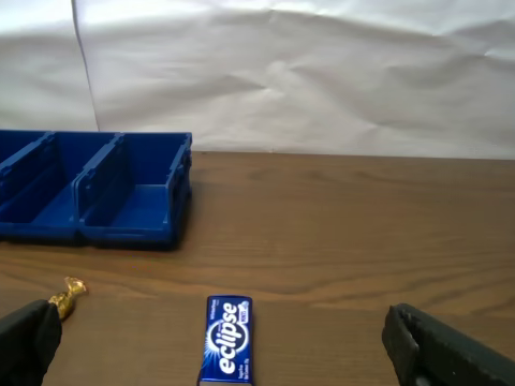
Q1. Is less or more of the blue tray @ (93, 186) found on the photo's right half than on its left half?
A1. Less.

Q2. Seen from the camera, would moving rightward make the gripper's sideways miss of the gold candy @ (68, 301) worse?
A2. Yes.

